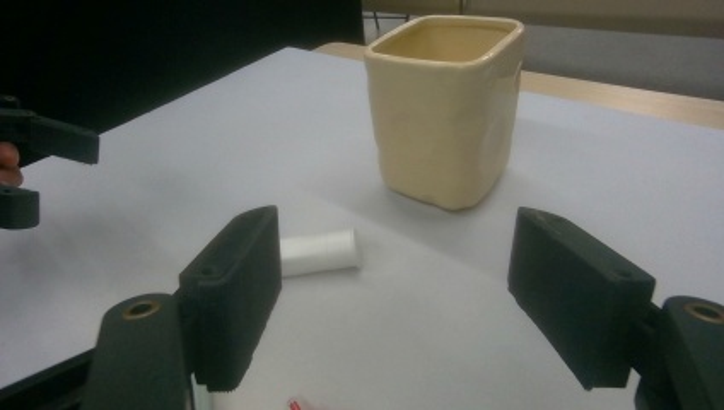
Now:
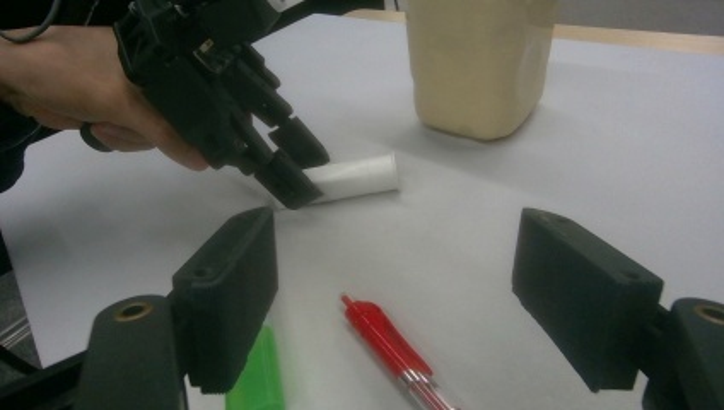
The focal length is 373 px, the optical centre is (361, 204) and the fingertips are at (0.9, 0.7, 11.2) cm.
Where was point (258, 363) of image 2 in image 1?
out of view
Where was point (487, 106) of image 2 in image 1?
[452, 180]
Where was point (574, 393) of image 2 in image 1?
out of view
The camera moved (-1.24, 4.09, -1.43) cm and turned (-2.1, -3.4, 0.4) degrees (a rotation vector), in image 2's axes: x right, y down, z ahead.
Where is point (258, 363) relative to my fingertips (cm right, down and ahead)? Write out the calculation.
Same point in image 1: out of view, so can't triangulate
Depth by eye: about 16.5 cm
Right of the camera = (x - centre x) * depth / focal length = (258 - 361) * 16.5 / 373 = -4.6 cm
Down from the camera = (y - centre y) * depth / focal length = (363 - 204) * 16.5 / 373 = 7.0 cm
Offset = (right, down, depth) - fingertips = (-4.6, 7.0, 16.5) - (0.9, 0.7, 11.2) = (-5.5, 6.3, 5.3) cm
Between the fingers? no
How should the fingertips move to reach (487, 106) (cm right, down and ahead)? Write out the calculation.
Same point in image 1: (452, 180)
Lens distortion: small
Without the rotation = (452, 180) rotated by (2.1, 3.4, -0.4) degrees = (476, 165)
Shift in y = 165 - 106 = 59 px
Pixels from centre = 165 - 204 = -39 px
Depth = (focal length * move down - pixels from centre * move ahead) / shift = (373 * 4.09 - (-39) * (-1.43)) / 59 = (1525.57 - 55.77) / 59 = 1469.8 / 59 = 24.9 cm
Right of the camera = (x - centre x) * depth / focal length = (487 - 361) * 24.9 / 373 = 8.4 cm
Down from the camera = (y - centre y) * depth / focal length = (106 - 204) * 24.9 / 373 = -6.5 cm
Offset = (right, down, depth) - fingertips = (8.4, -6.5, 24.9) - (0.9, 0.7, 11.2) = (7.5, -7.2, 13.7) cm
Between the fingers? no
